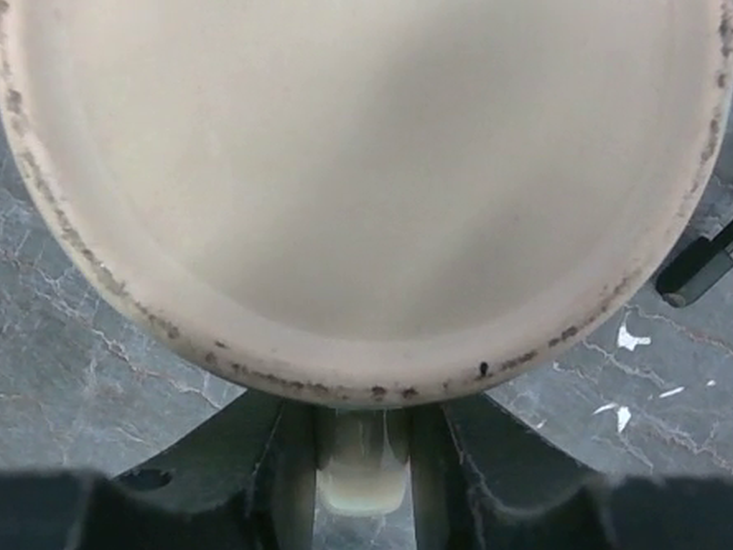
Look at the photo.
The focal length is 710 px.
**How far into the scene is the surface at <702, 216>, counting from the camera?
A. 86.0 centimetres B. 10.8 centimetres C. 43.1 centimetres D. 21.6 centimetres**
D

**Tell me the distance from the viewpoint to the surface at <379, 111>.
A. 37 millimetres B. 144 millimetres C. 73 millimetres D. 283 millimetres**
C

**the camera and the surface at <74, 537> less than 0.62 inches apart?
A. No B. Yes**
A

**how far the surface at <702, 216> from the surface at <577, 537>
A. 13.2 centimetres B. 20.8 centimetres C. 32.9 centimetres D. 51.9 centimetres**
B

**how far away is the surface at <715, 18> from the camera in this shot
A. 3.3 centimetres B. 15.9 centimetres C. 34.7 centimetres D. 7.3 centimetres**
D

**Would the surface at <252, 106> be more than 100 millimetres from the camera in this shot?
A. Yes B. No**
B

